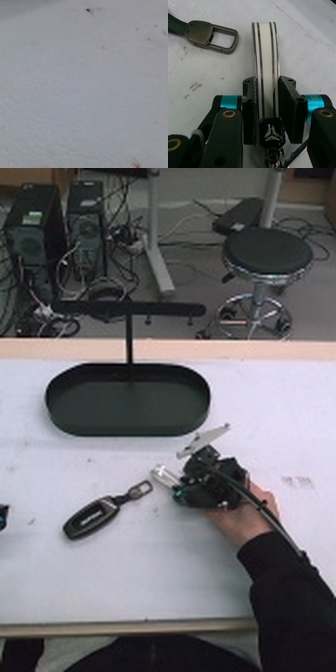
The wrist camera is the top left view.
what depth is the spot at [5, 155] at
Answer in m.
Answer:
I'd say 0.16 meters.
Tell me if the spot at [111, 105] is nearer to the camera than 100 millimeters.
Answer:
no
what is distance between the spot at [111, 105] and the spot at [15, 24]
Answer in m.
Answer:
It's about 0.09 meters.
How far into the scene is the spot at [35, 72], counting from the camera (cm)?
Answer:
Its depth is about 20 centimeters.
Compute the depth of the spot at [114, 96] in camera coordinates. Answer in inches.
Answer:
I'd estimate 8 inches.
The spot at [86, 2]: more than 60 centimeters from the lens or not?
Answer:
no
